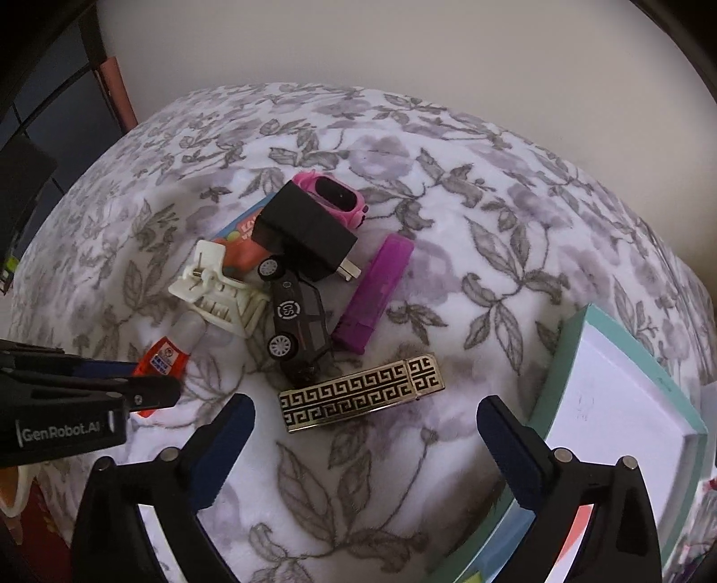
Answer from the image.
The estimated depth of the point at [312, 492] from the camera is 4.6 inches.
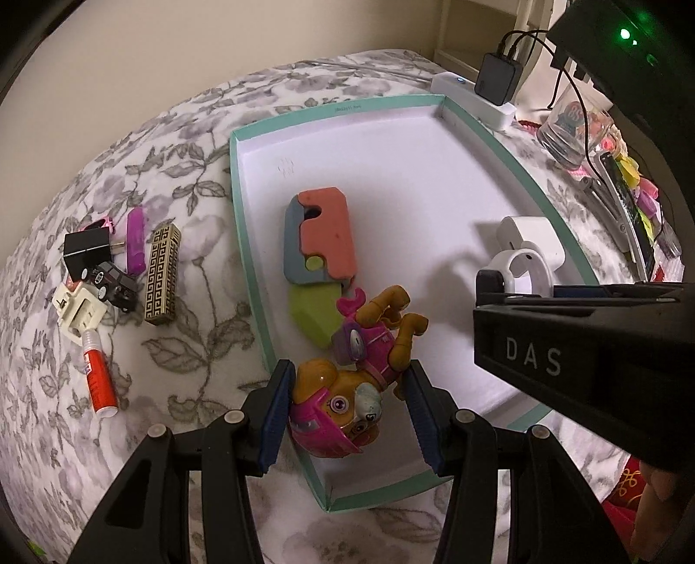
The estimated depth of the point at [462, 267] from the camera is 6.6 inches.
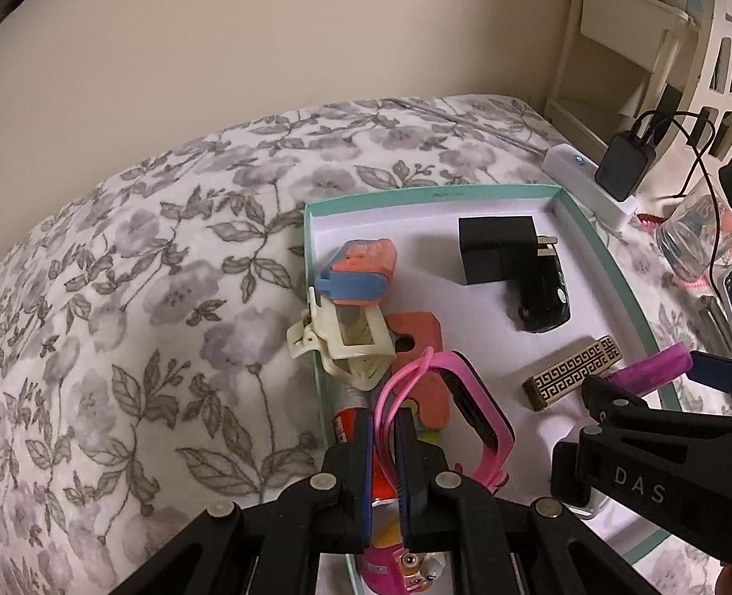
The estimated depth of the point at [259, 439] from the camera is 6.9 inches.
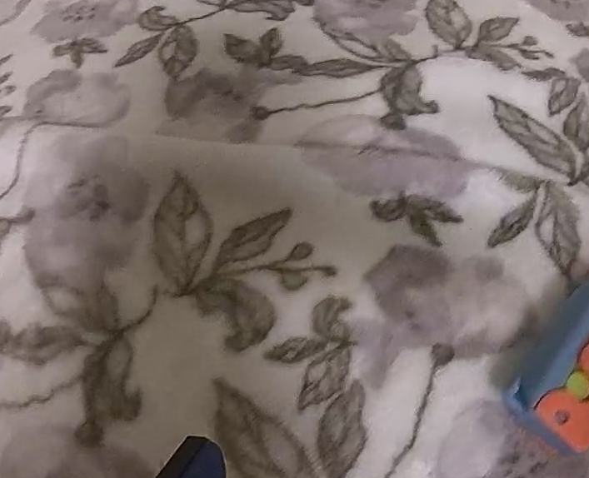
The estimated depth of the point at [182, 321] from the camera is 7.5 inches.
